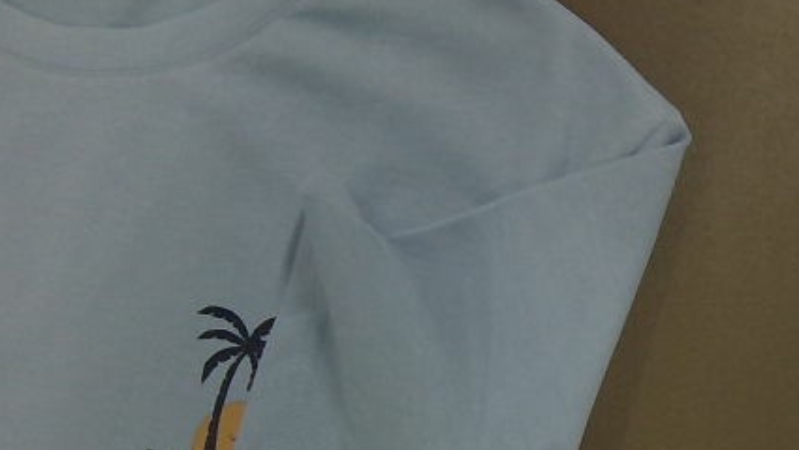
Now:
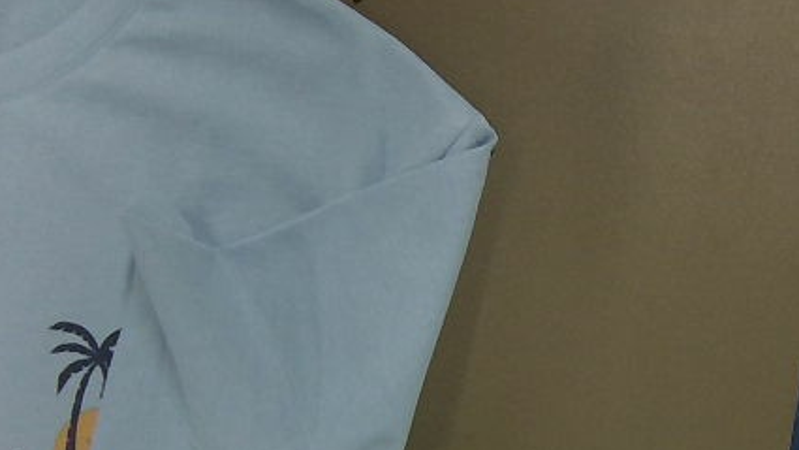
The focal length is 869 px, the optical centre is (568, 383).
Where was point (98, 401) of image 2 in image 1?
[245, 394]
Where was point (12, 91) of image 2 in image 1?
[179, 57]
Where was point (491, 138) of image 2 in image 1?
[685, 136]
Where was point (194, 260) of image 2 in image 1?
[360, 248]
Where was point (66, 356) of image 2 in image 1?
[214, 343]
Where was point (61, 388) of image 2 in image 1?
[205, 378]
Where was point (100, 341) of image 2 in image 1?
[251, 329]
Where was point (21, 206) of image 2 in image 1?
[180, 179]
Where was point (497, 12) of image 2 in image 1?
[695, 5]
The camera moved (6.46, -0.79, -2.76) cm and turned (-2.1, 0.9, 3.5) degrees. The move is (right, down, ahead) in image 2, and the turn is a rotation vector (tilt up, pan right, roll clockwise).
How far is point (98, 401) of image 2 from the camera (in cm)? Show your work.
In image 1: (245, 394)
Lens distortion: small
With the camera's turn undone = (245, 394) rotated by (2.1, -0.9, -3.5) degrees = (230, 382)
Parallax in x = 230 - 98 = 132 px
Pixels from centre = 230 - 568 = -338 px
Depth = (focal length · move right - pixels from centre · move ahead) / parallax = (869 · 6.46 - (-338) · (-2.76)) / 132 = (5613.74 - 932.88) / 132 = 4680.86 / 132 = 35.5 cm
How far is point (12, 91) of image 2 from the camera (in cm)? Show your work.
In image 1: (179, 57)
Lens distortion: small
With the camera's turn undone = (179, 57) rotated by (2.1, -0.9, -3.5) degrees = (136, 43)
Parallax in x = 136 - 12 = 124 px
Pixels from centre = 136 - 568 = -432 px
Depth = (focal length · move right - pixels from centre · move ahead) / parallax = (869 · 6.46 - (-432) · (-2.76)) / 124 = (5613.74 - 1192.32) / 124 = 4421.42 / 124 = 35.7 cm
